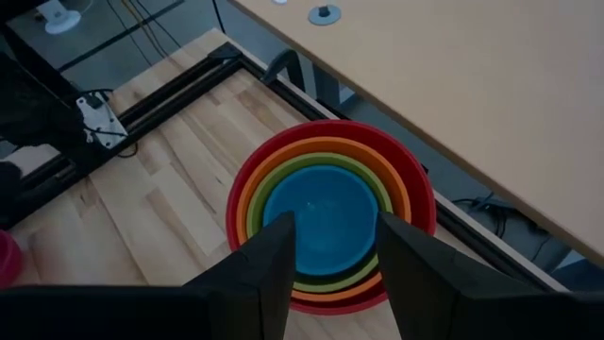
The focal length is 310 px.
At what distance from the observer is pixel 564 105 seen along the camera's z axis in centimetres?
49.6

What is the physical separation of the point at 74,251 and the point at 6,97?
0.260 m

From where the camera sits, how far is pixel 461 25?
629 mm

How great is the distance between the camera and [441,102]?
1.752 feet

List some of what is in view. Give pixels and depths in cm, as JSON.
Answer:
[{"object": "blue bowl", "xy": [319, 213], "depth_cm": 44.9}]

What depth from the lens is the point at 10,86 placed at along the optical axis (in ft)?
1.508

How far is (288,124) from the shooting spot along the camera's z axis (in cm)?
59.9

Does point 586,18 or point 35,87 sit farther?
point 586,18

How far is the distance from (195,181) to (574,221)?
580mm

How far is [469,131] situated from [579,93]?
20.0 centimetres

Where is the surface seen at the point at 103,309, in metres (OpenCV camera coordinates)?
(-0.023, 0.016, 0.035)

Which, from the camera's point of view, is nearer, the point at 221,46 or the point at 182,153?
the point at 182,153

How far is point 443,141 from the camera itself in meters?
0.493

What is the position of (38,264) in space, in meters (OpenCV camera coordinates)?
(-0.450, 0.158, 0.511)

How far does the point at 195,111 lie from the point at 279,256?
636 mm

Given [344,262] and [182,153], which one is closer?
[344,262]

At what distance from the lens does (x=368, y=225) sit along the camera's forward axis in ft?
1.318

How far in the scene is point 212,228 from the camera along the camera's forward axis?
50.7 cm
